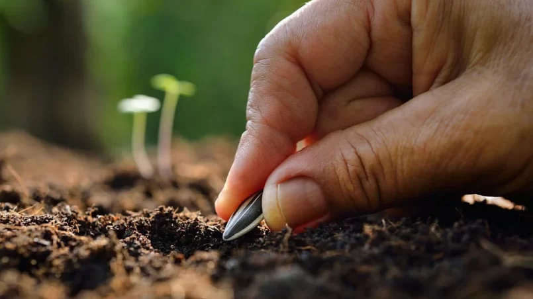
**farther from camera: the seedling at pixel x=169, y=116 or the sunflower seed at pixel x=245, y=217?**
seedling

**What is the true 3D distance from the seedling at pixel x=169, y=116 to the sunflower seed at pixel x=245, y=217? In centimetres, please. Just the number.**
15.2

**Camera-to-point x=310, y=42 range? In centimetres, please. Just the number.**
18.5

**Is point x=522, y=70 more distant from the camera than 8 cm? Return a boolean.**
True

**What distance is there between point x=344, y=7 and point x=310, y=42? In centimetres, please. Just the number.**
1.2

**Depth estimate for point x=441, y=179, please. In centimetres, please. Just the number.**
15.9

